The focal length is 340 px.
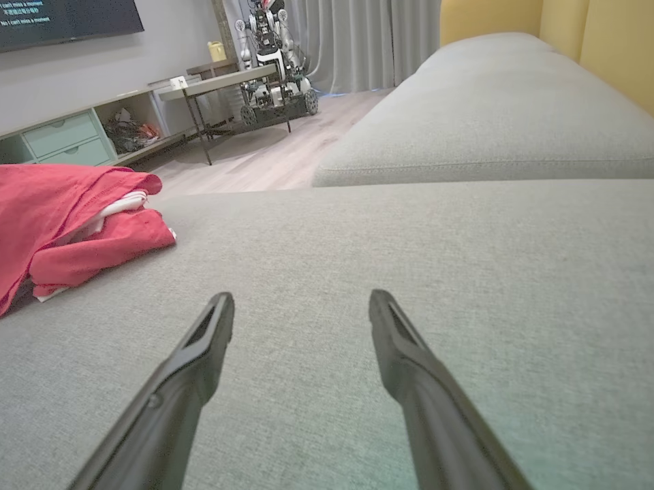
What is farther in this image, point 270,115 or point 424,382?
point 270,115

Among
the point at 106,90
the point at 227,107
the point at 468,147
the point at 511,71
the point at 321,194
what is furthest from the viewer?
the point at 227,107

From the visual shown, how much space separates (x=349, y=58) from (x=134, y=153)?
6.507ft

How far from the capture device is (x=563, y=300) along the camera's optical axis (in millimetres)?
183

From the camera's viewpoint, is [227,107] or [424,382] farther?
[227,107]

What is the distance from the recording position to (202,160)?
204.2 cm

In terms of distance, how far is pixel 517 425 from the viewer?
0.136 metres

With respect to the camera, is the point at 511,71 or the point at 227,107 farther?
the point at 227,107

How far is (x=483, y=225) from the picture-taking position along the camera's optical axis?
0.256 metres

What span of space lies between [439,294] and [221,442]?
139 millimetres

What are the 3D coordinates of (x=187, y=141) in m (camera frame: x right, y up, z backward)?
(-1.128, 0.846, -2.631)

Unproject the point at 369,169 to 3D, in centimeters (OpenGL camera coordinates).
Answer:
(6.9, 12.3, -55.4)

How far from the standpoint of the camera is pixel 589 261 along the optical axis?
8.02 inches

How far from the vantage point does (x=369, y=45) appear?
281.7 centimetres

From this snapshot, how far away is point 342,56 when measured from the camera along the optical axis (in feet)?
9.606

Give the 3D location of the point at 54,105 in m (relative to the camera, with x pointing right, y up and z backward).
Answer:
(-1.495, 0.769, -1.675)

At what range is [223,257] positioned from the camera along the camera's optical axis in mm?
285

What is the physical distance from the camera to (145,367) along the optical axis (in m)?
0.195

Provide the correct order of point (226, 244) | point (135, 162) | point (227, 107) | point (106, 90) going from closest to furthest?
point (226, 244) → point (106, 90) → point (135, 162) → point (227, 107)

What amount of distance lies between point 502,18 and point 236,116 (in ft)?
6.449

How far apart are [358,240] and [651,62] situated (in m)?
0.708

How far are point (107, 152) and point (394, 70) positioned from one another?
230.8 cm

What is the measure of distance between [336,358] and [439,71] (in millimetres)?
1121
